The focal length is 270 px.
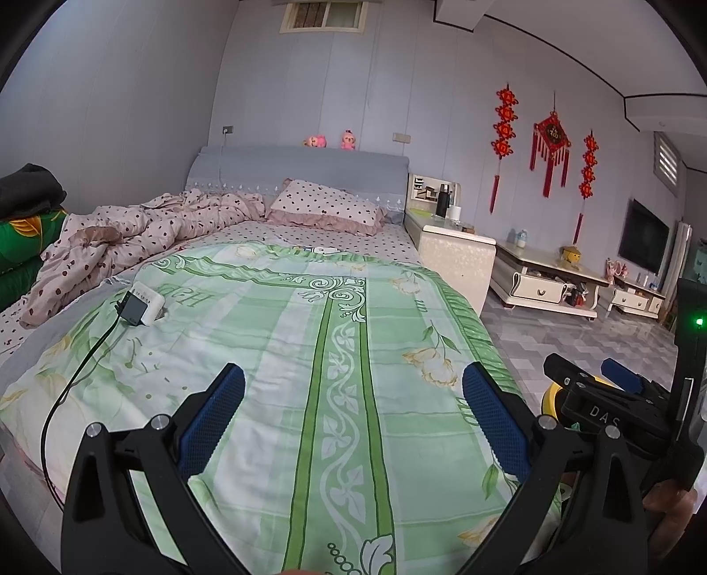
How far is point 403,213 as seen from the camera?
2068 millimetres

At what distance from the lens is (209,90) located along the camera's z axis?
1914 millimetres

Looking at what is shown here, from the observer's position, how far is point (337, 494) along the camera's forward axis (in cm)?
22.5

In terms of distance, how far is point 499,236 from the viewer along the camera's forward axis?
2.463 m

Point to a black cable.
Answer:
(70, 385)

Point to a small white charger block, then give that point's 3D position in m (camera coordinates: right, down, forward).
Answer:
(153, 304), at (-0.455, 0.038, 0.490)

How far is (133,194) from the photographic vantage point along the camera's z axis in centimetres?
143.1

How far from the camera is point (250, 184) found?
2032 mm

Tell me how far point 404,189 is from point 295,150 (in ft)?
3.313

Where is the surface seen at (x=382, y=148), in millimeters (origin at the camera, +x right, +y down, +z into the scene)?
(255, -1265, 2242)

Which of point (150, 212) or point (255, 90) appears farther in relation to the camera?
point (255, 90)

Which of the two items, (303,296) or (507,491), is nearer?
(507,491)

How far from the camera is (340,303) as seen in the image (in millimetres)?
680

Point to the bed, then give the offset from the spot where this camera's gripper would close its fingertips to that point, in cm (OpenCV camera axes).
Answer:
(309, 354), offset (-8.3, 8.7, 35.3)

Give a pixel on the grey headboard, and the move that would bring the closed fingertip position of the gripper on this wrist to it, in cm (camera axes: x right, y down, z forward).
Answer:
(300,170), offset (-44.6, -99.5, 193.1)

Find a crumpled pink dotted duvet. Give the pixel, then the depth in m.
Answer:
(132, 230), 0.920 m

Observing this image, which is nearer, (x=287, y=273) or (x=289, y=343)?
(x=289, y=343)

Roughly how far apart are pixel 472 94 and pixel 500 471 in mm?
2845

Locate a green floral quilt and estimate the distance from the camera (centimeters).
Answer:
(274, 336), 51.3 centimeters

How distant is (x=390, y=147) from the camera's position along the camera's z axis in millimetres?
2235

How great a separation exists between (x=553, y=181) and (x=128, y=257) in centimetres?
345.8

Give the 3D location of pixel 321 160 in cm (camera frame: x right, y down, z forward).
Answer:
(-28.4, -105.9, 209.3)

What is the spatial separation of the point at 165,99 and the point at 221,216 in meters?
1.296
